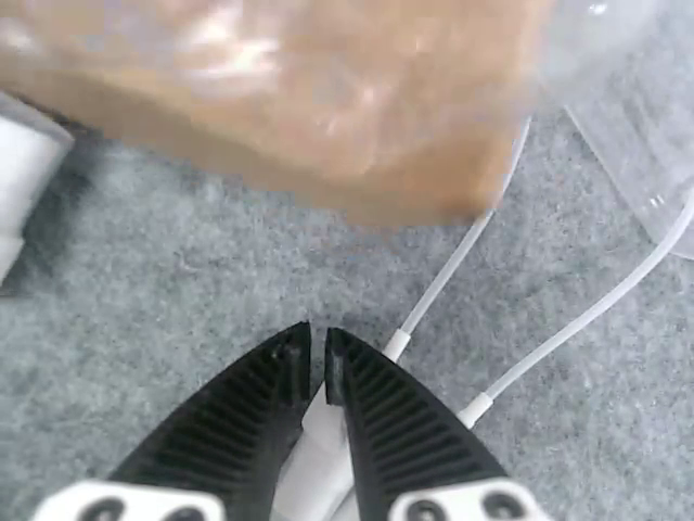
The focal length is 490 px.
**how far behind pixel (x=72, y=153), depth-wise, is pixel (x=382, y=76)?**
Approximately 34mm

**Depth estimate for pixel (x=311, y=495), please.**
Approximately 128mm

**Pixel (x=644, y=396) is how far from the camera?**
Approximately 171mm

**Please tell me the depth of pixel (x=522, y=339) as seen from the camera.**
Approximately 155mm

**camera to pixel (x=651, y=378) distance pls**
Approximately 172mm

